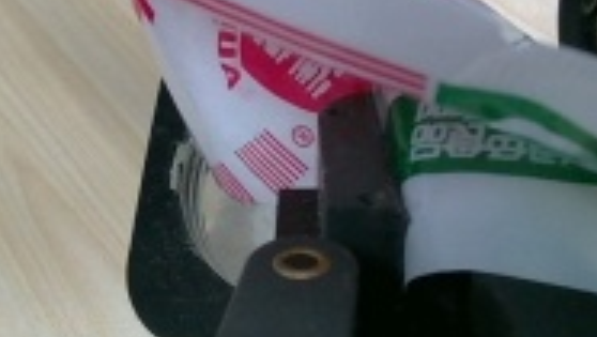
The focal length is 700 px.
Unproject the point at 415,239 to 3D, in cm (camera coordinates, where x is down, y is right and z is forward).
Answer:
(0.8, 1.3, 8.0)

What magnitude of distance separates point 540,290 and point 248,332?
0.095ft

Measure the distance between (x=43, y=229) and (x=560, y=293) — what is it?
8.26 inches

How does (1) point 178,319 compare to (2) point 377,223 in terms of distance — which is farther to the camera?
(1) point 178,319

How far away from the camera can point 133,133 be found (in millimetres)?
252

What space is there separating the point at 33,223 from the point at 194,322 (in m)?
0.14

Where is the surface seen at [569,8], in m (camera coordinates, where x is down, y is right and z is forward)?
(-0.025, 0.042, 0.104)

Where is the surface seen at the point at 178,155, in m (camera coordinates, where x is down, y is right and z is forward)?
(-0.003, -0.024, 0.144)

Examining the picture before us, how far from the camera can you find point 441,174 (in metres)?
0.08

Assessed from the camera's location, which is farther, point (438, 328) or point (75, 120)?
point (75, 120)

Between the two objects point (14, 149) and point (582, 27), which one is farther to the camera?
point (14, 149)

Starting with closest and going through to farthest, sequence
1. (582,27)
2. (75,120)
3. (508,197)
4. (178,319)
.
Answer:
(508,197), (582,27), (178,319), (75,120)

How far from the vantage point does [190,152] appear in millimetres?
143

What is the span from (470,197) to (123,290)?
0.17m

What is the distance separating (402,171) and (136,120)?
0.18 meters

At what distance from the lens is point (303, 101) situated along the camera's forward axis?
0.11 metres

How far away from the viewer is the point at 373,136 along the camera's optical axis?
94 millimetres

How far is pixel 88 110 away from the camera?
26.0 centimetres

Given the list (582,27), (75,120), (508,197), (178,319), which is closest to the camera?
(508,197)

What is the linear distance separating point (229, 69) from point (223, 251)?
0.126ft

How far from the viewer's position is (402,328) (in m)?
0.08

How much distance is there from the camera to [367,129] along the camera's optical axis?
95 mm

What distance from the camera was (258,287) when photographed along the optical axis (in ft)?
0.23
